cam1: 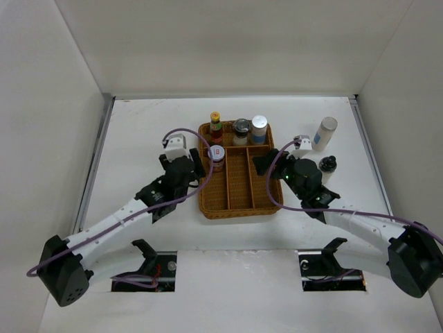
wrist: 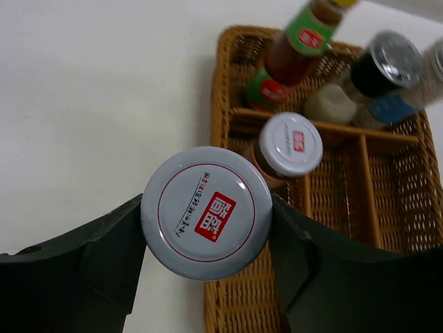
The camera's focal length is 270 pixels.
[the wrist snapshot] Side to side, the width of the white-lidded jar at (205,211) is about 59 millimetres.
